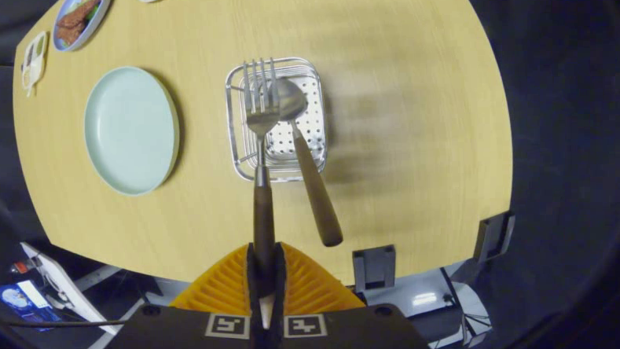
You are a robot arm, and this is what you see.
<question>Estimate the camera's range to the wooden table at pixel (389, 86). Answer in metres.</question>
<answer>0.250</answer>
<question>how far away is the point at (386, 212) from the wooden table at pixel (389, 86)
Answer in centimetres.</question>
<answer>16.2</answer>
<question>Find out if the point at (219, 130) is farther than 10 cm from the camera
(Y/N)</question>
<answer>Y</answer>
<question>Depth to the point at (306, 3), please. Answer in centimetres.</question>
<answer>23.0</answer>
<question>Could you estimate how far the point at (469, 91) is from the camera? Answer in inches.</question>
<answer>9.5</answer>
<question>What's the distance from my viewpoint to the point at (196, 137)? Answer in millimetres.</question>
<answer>287</answer>
